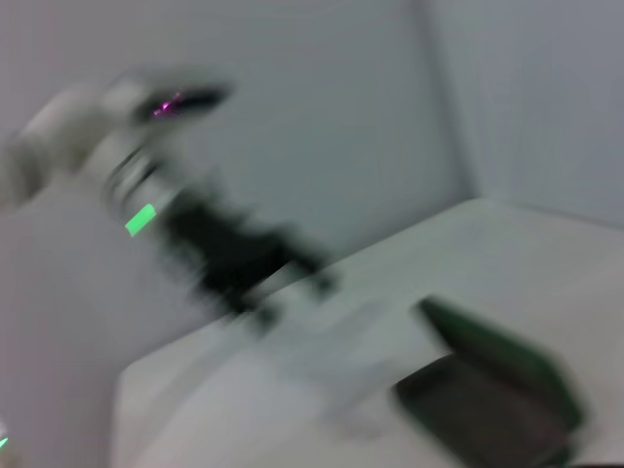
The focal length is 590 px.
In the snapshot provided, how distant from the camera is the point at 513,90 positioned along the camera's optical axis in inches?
30.90

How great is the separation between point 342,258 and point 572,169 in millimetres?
344

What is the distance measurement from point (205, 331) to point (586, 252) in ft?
1.576

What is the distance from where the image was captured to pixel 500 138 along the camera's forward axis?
0.847 meters

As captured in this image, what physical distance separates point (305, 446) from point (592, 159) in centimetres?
47.9

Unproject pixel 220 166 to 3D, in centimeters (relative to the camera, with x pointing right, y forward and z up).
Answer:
(-13.3, 80.2, 9.4)

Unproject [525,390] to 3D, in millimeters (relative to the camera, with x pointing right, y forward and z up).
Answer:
(155, 448, -117)

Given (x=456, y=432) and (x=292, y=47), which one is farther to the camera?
(x=292, y=47)

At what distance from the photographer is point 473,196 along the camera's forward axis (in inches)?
38.07

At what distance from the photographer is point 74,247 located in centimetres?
75.8

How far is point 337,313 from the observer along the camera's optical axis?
2.342ft

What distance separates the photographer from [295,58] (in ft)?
2.666

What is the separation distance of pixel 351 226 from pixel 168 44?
36.3cm

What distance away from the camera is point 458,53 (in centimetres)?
85.3

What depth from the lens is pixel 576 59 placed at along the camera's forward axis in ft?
2.222

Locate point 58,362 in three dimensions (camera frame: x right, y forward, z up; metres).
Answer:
(-0.342, 0.787, -0.167)

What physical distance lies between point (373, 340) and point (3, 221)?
0.471 metres

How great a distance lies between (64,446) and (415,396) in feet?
1.796

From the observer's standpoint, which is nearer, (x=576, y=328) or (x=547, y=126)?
(x=576, y=328)

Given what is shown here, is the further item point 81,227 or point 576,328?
point 81,227

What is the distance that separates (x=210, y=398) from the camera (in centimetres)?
62.8
